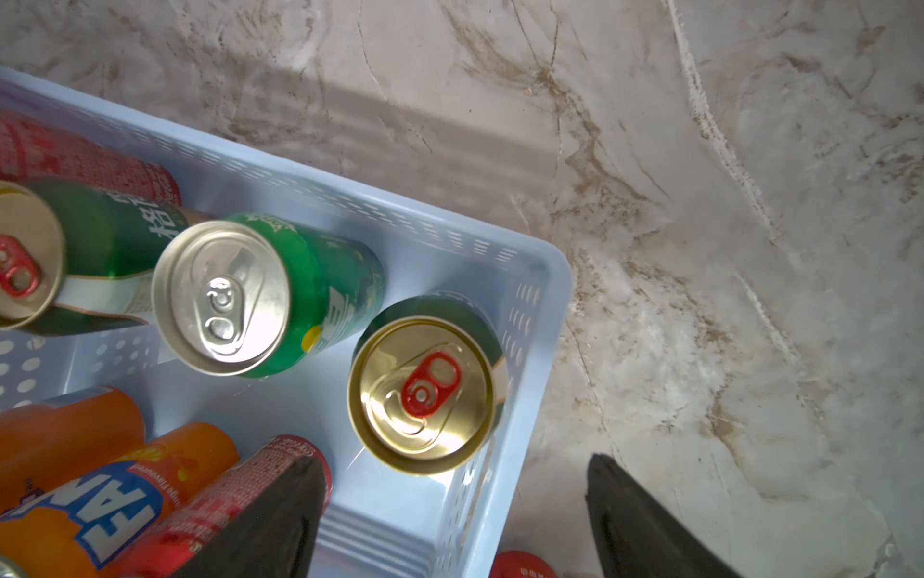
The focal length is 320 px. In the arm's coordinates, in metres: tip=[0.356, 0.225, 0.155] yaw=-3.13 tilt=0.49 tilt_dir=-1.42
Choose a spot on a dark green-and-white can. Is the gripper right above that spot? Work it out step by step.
Dark green-and-white can: at (84, 239)
Going straight down, the gripper lands at: (461, 439)
Offset right in the picture ≈ -0.152 m
Offset up in the picture ≈ 0.069 m
Picture right, in the arm's axes = (cos(yaw), sin(yaw)) = (cos(-3.13), sin(-3.13)) = (-1.000, -0.012)
Picture up, in the arm's axes = (-sin(yaw), cos(yaw)) = (0.012, -1.000)
Move = offset right × picture right + offset up × picture up = -0.152 × (-1.000, -0.012) + 0.069 × (0.012, -1.000) = (0.153, -0.067) m
Goal = tip + move = (0.356, 0.225) + (0.153, -0.067) = (0.509, 0.158) m
Distance to move = √(0.153² + (-0.067)²) = 0.167 m
Lined up (within 0.02 m)? 0.167 ≥ 0.02, so no
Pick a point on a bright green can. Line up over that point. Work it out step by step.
Bright green can: at (264, 290)
Going straight down, the gripper lands at: (461, 439)
Offset right in the picture ≈ -0.073 m
Offset up in the picture ≈ 0.050 m
Picture right, in the arm's axes = (cos(yaw), sin(yaw)) = (cos(-3.13), sin(-3.13)) = (-1.000, -0.012)
Picture up, in the arm's axes = (-sin(yaw), cos(yaw)) = (0.012, -1.000)
Move = offset right × picture right + offset up × picture up = -0.073 × (-1.000, -0.012) + 0.050 × (0.012, -1.000) = (0.074, -0.049) m
Goal = tip + move = (0.356, 0.225) + (0.074, -0.049) = (0.430, 0.176) m
Distance to move = √(0.074² + (-0.049)²) = 0.089 m
Lined up to begin with (within 0.02 m)? 0.089 ≥ 0.02, so no
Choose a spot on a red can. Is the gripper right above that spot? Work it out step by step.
Red can: at (171, 543)
Going straight down, the gripper lands at: (461, 439)
Offset right in the picture ≈ -0.126 m
Offset up in the picture ≈ -0.051 m
Picture right, in the arm's axes = (cos(yaw), sin(yaw)) = (cos(-3.13), sin(-3.13)) = (-1.000, -0.012)
Picture up, in the arm's axes = (-sin(yaw), cos(yaw)) = (0.012, -1.000)
Move = offset right × picture right + offset up × picture up = -0.126 × (-1.000, -0.012) + (-0.051) × (0.012, -1.000) = (0.125, 0.053) m
Goal = tip + move = (0.356, 0.225) + (0.125, 0.053) = (0.481, 0.278) m
Distance to move = √(0.125² + 0.053²) = 0.136 m
Lined up (within 0.02 m)? 0.136 ≥ 0.02, so no
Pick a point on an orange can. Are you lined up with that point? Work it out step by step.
Orange can: at (136, 496)
Going straight down, the gripper lands at: (461, 439)
Offset right in the picture ≈ -0.172 m
Offset up in the picture ≈ -0.049 m
Picture right, in the arm's axes = (cos(yaw), sin(yaw)) = (cos(-3.13), sin(-3.13)) = (-1.000, -0.012)
Picture up, in the arm's axes = (-sin(yaw), cos(yaw)) = (0.012, -1.000)
Move = offset right × picture right + offset up × picture up = -0.172 × (-1.000, -0.012) + (-0.049) × (0.012, -1.000) = (0.171, 0.051) m
Goal = tip + move = (0.356, 0.225) + (0.171, 0.051) = (0.527, 0.276) m
Distance to move = √(0.171² + 0.051²) = 0.178 m
Lined up (within 0.02 m)? 0.178 ≥ 0.02, so no
